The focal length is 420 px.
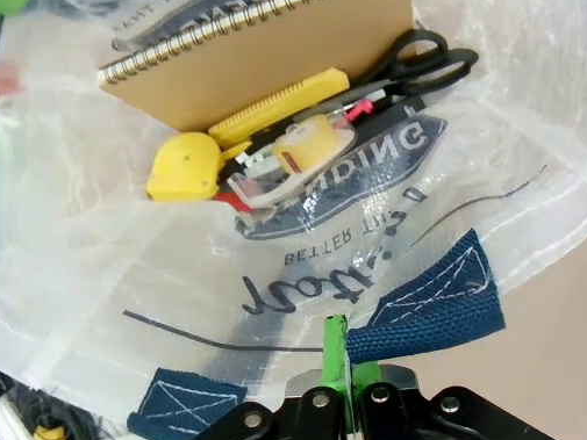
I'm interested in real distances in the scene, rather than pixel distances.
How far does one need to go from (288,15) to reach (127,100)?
12.6 cm

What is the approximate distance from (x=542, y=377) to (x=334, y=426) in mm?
389

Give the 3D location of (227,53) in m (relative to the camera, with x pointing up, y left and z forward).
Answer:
(0.108, 0.043, 0.258)

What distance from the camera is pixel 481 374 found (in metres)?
0.38

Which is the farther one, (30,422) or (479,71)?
(30,422)

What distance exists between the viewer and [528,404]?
373 millimetres

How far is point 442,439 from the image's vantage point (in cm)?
8.5

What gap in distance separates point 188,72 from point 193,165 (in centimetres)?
8.4

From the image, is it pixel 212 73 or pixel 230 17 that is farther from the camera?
pixel 212 73

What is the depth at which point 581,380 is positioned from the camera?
353 mm

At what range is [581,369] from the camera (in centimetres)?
35.1

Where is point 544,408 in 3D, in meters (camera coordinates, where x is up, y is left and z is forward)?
(-0.203, -0.274, 0.369)

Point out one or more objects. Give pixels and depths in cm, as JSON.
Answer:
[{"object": "spiral notebook", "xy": [269, 56], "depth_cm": 27.2}]

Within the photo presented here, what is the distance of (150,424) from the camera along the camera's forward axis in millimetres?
135

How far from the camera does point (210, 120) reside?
33.8cm

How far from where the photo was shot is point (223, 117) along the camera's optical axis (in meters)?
0.34

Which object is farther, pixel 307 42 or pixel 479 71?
pixel 479 71

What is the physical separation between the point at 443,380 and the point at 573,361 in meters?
0.14
